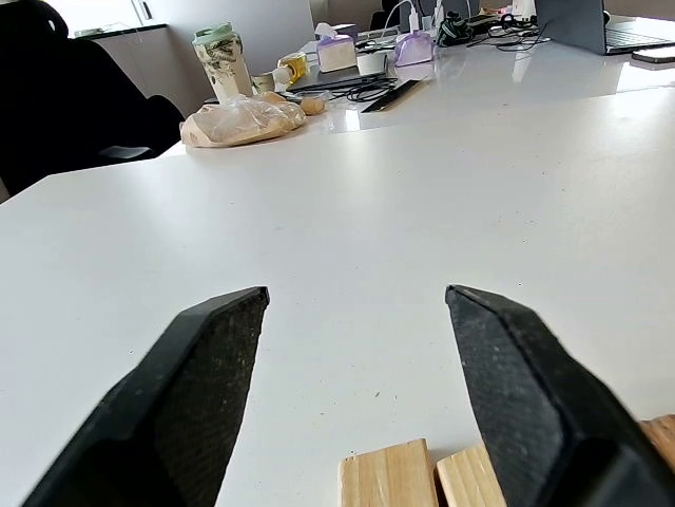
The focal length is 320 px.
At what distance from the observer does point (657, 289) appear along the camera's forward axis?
0.199 meters

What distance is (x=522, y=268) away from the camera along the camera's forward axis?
0.234 m

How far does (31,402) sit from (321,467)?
193mm

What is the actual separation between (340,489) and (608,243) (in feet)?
0.830

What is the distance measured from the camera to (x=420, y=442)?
0.417 ft

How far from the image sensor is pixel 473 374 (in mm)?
82

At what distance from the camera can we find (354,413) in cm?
16.5

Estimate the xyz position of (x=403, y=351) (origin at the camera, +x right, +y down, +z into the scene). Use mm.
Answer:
(34, 46, 192)

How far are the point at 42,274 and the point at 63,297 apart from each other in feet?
0.229

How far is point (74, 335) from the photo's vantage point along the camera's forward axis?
243 millimetres

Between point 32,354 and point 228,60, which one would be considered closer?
point 32,354

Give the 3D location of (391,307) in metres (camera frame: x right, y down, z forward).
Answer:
(0.031, 0.024, 0.221)

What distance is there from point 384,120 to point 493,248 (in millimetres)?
416

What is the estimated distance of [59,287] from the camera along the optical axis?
0.982 feet

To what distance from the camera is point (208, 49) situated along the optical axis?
589 millimetres

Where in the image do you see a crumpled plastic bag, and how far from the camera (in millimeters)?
(237, 119), 581 millimeters

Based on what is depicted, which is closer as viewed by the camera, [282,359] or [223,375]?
[223,375]

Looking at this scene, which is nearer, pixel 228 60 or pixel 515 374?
pixel 515 374
